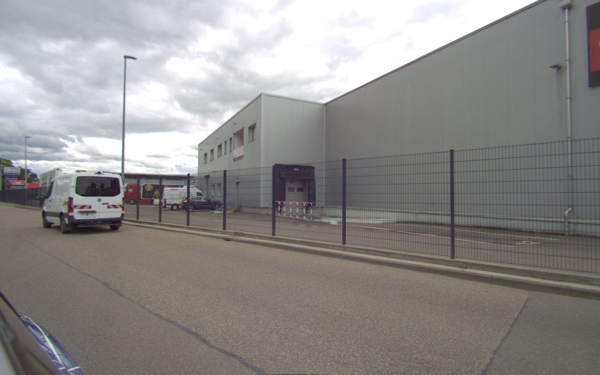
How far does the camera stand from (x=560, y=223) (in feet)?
39.7

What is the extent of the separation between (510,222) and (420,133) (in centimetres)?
688

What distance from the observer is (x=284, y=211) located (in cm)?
2260

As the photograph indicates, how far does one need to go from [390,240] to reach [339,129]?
16.9 meters

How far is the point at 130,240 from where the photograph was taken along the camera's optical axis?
10136 millimetres

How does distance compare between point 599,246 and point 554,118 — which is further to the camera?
point 554,118

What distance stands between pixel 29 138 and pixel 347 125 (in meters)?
44.6

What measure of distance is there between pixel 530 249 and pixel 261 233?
8.12 m

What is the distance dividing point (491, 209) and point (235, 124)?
23962mm

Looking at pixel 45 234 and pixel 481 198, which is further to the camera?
pixel 481 198

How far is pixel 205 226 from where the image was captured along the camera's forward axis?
46.2 ft

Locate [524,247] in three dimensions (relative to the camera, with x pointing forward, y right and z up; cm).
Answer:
(904, 664, -173)

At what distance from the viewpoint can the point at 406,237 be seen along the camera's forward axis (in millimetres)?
11234

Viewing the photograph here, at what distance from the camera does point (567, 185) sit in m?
12.1

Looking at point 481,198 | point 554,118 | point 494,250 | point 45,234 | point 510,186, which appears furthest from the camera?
point 481,198

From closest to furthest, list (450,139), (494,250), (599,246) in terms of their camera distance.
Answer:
1. (494,250)
2. (599,246)
3. (450,139)

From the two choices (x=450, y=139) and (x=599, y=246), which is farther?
(x=450, y=139)

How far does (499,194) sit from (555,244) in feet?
16.1

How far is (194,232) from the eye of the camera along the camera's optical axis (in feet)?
38.5

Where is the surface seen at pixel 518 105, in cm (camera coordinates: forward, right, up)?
(1370, 979, 347)

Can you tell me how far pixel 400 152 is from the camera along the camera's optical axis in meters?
19.8

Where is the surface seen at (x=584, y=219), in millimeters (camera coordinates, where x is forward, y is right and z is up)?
(11574, 10750, -1187)

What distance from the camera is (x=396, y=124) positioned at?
20060 millimetres
